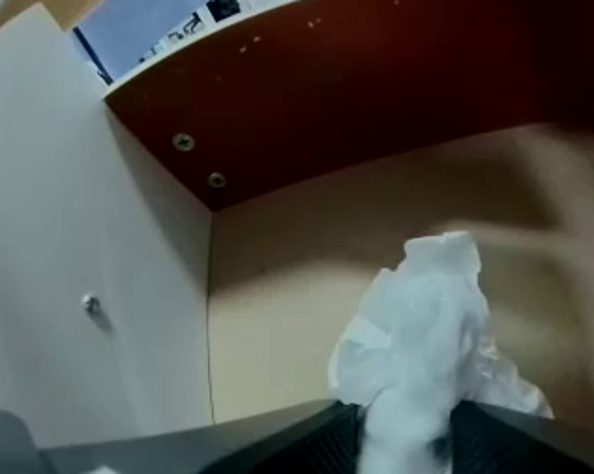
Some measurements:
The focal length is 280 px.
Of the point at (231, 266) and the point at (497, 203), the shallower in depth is the point at (497, 203).
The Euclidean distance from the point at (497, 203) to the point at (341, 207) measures 84 mm.
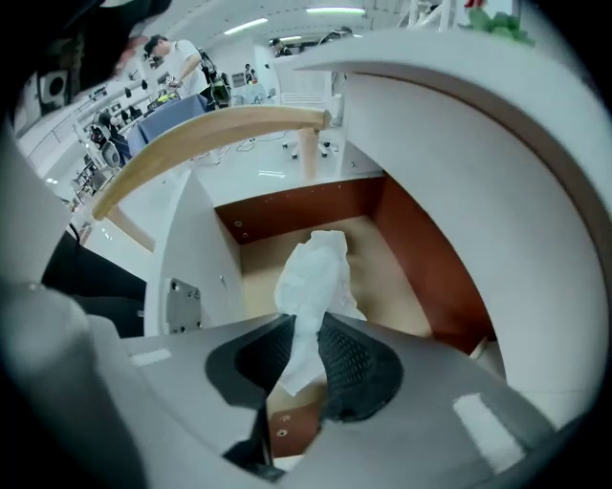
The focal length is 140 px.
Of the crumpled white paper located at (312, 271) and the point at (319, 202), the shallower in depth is the crumpled white paper located at (312, 271).
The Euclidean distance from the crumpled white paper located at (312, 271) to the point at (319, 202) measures 140 mm.
